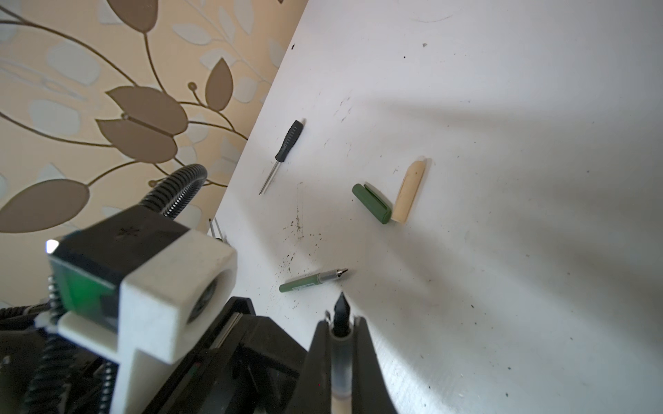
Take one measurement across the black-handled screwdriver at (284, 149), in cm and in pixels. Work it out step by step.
True size ≈ 14.5 cm
Edge pixels: (259, 194), (300, 122)
Size in pixels = sqrt((300 - 259)^2 + (194 - 122)^2) = 83 px
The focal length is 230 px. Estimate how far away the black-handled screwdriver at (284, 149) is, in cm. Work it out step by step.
Distance from the camera = focal length * true size / size in pixels = 230 * 14.5 / 83 = 40.2 cm
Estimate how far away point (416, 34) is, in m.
0.279
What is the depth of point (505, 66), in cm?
19.9
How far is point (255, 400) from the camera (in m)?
0.144
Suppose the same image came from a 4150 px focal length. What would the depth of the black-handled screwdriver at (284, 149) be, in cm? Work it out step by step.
Distance from the camera = focal length * true size / size in pixels = 4150 * 14.5 / 83 = 725.0 cm
